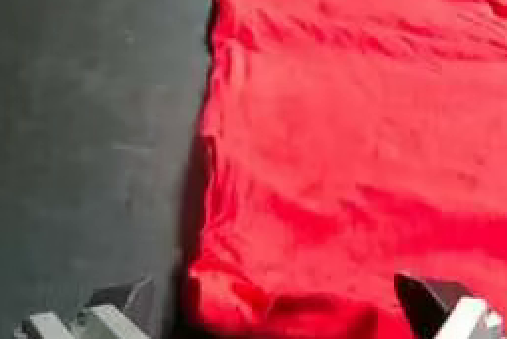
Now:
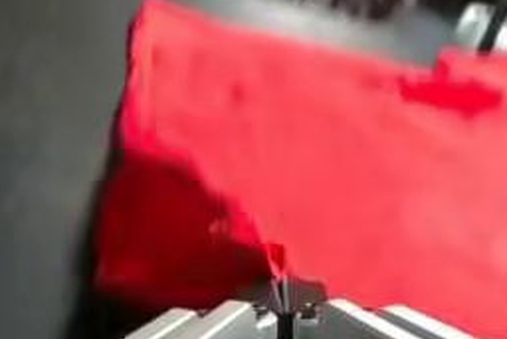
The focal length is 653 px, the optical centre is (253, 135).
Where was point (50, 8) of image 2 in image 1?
out of view
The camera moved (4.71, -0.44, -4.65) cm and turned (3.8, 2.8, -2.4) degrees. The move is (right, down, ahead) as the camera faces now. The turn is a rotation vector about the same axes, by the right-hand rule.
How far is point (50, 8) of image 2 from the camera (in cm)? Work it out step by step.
Same point in image 1: out of view, so can't triangulate
Estimated depth ≈ 52.4 cm
